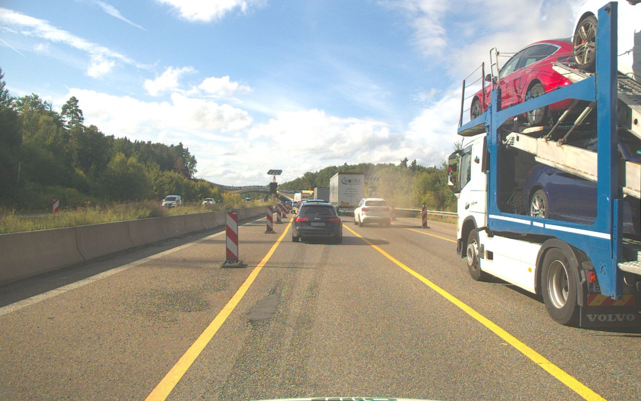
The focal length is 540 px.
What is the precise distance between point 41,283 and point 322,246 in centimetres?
975

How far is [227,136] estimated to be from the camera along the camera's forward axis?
12462 mm

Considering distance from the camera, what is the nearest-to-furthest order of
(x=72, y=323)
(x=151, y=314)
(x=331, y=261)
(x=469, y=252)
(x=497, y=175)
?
(x=72, y=323) → (x=151, y=314) → (x=497, y=175) → (x=469, y=252) → (x=331, y=261)

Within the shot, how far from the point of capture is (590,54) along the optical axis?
6.83 m

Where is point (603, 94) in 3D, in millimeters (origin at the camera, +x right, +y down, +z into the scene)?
(3034, -1065, 5883)

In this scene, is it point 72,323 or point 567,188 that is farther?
point 567,188

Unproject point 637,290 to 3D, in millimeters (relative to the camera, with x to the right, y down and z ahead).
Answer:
(3182, 906, 5506)

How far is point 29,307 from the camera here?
300 inches

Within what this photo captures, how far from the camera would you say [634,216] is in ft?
17.7

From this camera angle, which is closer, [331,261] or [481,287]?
[481,287]

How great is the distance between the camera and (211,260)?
1342 centimetres

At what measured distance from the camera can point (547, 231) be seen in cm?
737

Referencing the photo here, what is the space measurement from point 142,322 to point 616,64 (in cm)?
608

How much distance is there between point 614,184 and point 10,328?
23.2ft

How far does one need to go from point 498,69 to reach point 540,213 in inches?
108

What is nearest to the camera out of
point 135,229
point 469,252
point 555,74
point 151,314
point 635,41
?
point 635,41

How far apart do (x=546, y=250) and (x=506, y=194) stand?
66.6 inches

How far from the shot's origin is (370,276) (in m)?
11.0

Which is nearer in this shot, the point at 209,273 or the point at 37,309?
the point at 37,309

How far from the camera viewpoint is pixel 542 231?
7473 mm

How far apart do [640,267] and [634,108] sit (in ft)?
5.24

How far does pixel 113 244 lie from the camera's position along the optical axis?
14.5m

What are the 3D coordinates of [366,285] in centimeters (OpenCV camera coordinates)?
(75, 154, 987)
